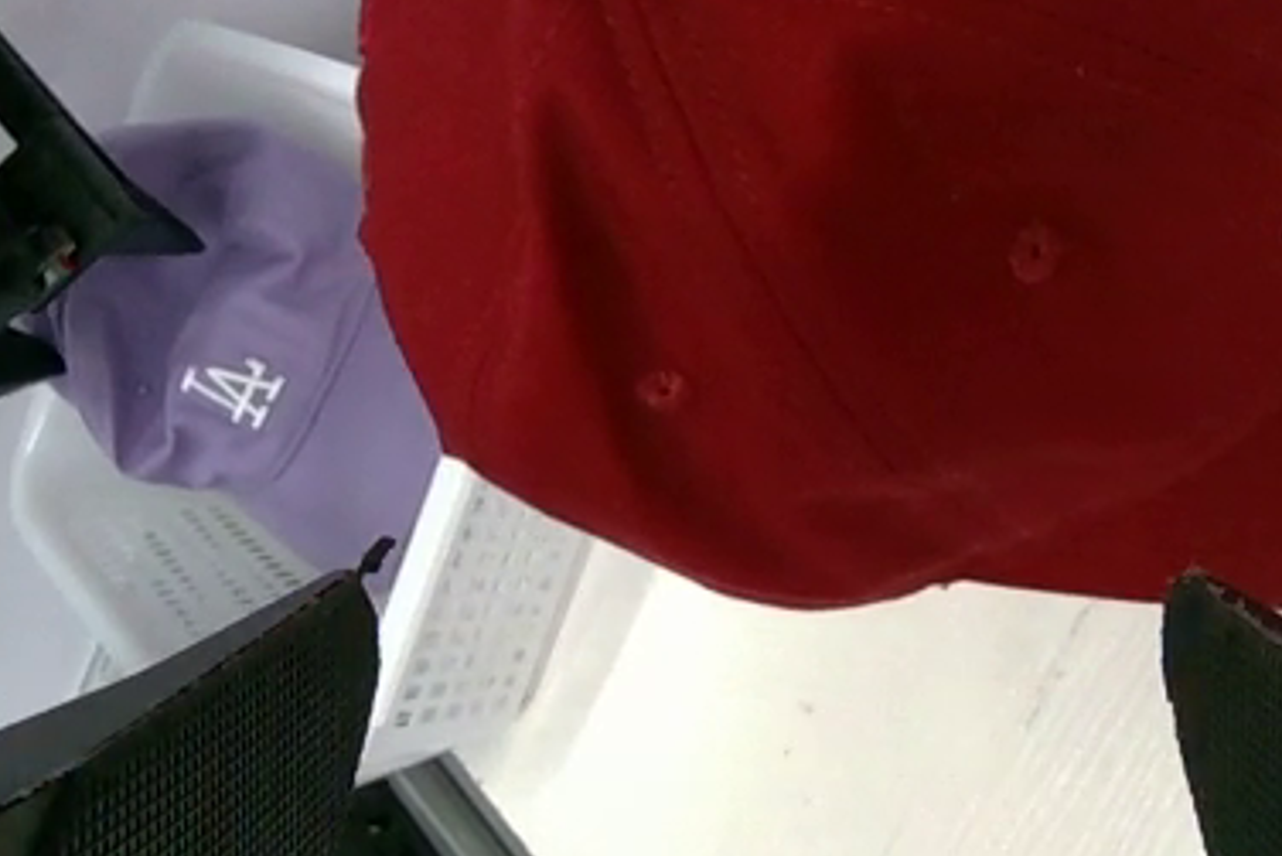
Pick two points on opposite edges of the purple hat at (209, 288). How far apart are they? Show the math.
Real size ≈ 20.0 cm
Edges: (158, 124), (291, 547)
Size in pixels = √((291 − 158)² + (547 − 124)²) = 443 px
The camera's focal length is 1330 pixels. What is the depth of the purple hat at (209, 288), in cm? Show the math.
Distance from the camera = focal length × real size / size in pixels = 1330 × 20.0 / 443 = 60.0 cm
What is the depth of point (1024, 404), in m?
0.198
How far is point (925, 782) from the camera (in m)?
0.424
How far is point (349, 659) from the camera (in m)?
0.139
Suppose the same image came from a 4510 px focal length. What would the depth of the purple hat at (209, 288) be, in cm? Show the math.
Distance from the camera = focal length × real size / size in pixels = 4510 × 20.0 / 443 = 203.6 cm
